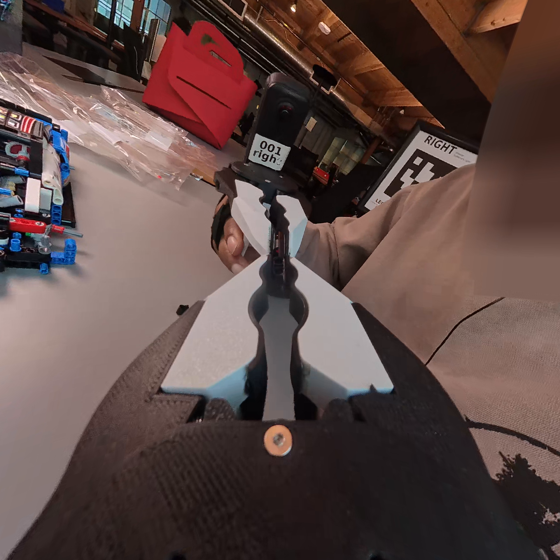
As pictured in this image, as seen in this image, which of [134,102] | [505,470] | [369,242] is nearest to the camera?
[505,470]

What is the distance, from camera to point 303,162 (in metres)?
4.17

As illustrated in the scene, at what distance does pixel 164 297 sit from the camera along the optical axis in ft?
0.81

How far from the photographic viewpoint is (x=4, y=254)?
0.17m

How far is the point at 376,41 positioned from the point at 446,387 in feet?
16.25

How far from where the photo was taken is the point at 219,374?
0.222 feet

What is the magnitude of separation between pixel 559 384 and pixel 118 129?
0.64m

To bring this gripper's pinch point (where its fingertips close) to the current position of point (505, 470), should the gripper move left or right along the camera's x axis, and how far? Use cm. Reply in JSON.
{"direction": "right", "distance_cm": 15.6}

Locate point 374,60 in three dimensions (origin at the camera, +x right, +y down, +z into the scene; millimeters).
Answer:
(1782, -4151, 4438)

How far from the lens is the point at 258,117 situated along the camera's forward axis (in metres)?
0.23

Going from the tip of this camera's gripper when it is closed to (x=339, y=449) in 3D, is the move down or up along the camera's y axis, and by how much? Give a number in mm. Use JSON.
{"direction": "down", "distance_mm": 50}

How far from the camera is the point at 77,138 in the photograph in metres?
0.38

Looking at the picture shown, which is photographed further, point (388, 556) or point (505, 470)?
point (505, 470)

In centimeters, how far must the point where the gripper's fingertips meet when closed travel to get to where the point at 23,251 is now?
20.9

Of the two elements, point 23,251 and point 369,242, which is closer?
point 23,251

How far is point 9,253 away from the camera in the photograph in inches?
7.13

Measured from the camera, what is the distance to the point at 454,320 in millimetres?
234

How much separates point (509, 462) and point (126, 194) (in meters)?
0.52

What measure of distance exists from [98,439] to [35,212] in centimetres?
24.9

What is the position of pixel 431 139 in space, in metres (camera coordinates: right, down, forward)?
(0.451, -0.419, 0.700)

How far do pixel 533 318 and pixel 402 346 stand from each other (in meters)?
0.20

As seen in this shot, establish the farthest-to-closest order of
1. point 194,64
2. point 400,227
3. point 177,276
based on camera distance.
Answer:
point 194,64
point 400,227
point 177,276

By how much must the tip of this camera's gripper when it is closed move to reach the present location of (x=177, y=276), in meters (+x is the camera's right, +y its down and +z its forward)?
(-0.123, 0.010, 0.129)

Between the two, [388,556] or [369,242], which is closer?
[388,556]

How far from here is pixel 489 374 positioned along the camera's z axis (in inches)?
7.68

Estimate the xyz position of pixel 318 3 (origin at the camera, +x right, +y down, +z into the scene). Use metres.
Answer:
(0.695, -4.942, 4.193)

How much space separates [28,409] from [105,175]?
1.225 ft
